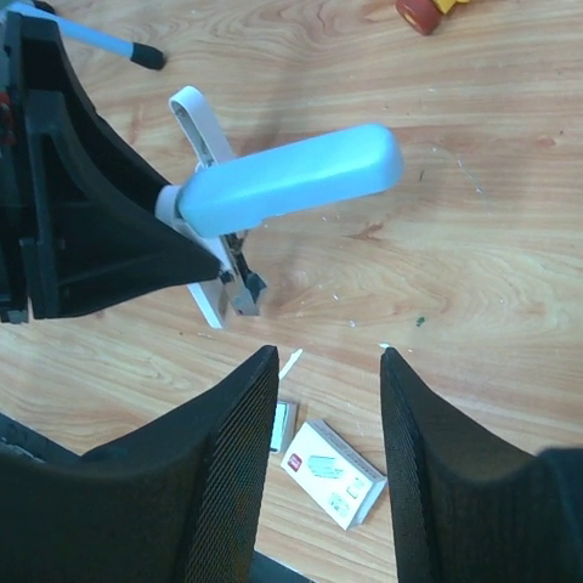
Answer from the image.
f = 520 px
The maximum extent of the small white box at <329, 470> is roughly 2.2 inches.
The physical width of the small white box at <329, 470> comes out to 1.3 inches.
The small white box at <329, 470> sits 11.1 inches from the camera.
